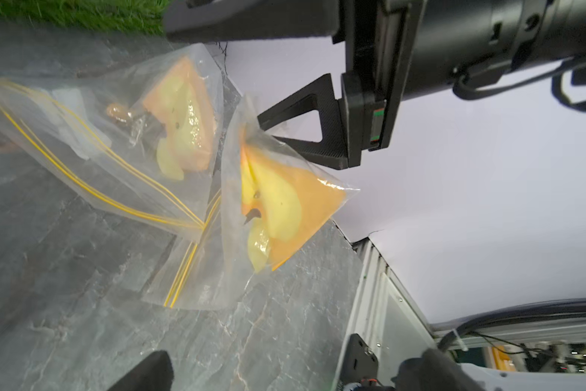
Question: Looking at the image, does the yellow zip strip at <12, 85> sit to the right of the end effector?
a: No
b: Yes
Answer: a

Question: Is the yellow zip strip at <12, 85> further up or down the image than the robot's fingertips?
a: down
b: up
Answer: b

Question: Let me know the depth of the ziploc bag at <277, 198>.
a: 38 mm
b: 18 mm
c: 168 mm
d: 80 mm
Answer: c

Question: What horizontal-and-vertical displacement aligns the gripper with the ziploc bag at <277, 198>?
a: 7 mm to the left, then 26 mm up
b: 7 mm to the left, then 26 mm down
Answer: a

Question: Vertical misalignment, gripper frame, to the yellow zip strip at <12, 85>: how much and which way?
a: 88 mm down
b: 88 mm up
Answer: b

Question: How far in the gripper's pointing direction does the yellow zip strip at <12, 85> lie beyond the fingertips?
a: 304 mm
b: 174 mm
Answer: b

